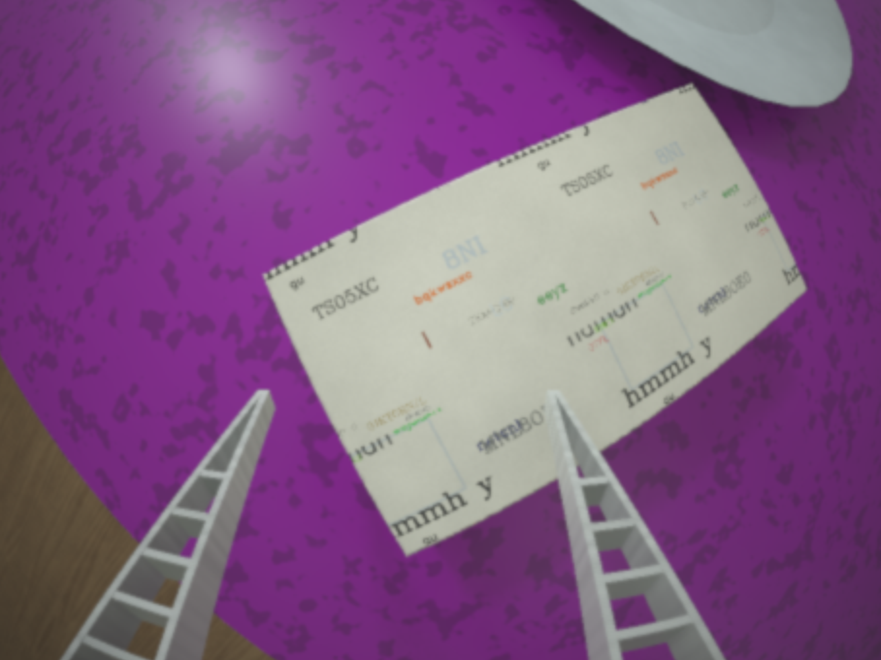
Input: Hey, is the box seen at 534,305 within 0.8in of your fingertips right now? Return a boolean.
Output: False
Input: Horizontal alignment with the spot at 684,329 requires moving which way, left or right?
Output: Going by the photo, right.
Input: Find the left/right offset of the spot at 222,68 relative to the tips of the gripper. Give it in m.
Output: That's 0.087m to the left.
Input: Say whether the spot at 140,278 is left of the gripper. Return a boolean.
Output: True
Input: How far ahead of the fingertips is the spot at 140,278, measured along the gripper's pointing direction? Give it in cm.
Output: 5.0cm in the pointing direction.
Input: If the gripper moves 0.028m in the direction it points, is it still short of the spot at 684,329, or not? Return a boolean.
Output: False
